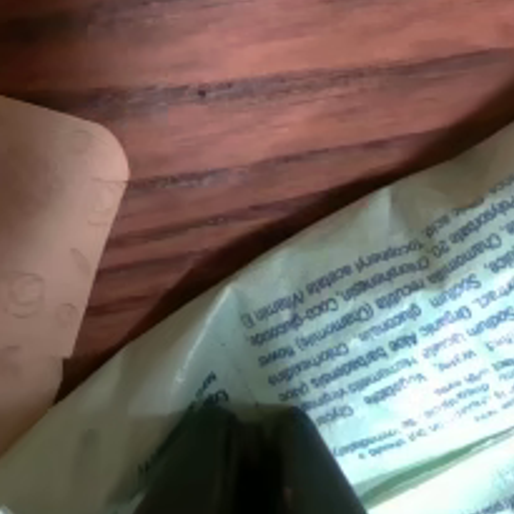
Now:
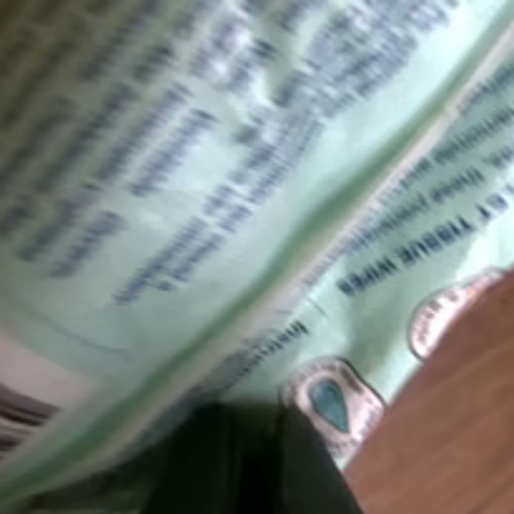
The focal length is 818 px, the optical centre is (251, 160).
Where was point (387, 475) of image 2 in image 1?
out of view
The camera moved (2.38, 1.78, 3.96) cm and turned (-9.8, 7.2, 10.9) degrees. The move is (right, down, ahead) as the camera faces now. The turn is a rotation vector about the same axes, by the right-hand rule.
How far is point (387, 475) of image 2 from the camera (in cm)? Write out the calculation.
In image 1: out of view, so can't triangulate
Depth ≈ 13.8 cm
